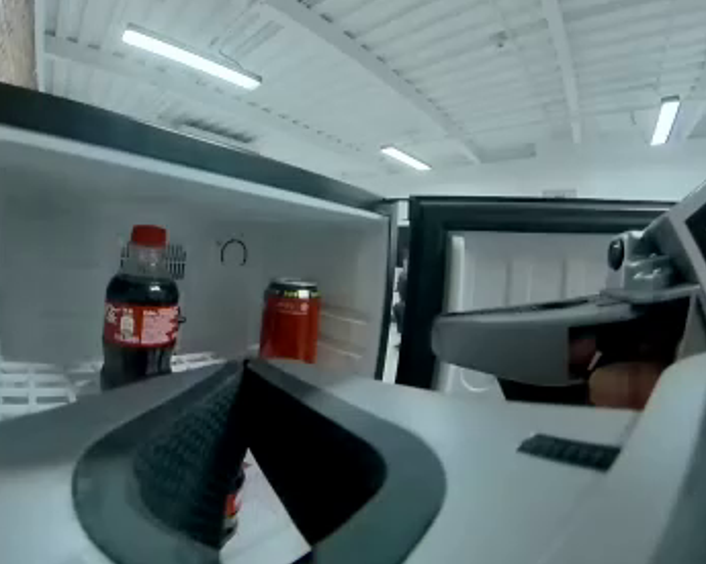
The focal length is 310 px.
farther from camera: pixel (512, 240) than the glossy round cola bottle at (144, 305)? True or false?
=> true
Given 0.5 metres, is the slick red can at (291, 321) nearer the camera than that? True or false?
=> true
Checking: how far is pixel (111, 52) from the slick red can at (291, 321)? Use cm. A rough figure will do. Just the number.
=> 311
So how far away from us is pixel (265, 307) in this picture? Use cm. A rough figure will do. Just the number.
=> 34
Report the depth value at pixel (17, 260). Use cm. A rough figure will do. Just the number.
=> 19
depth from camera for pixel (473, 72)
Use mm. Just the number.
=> 2443
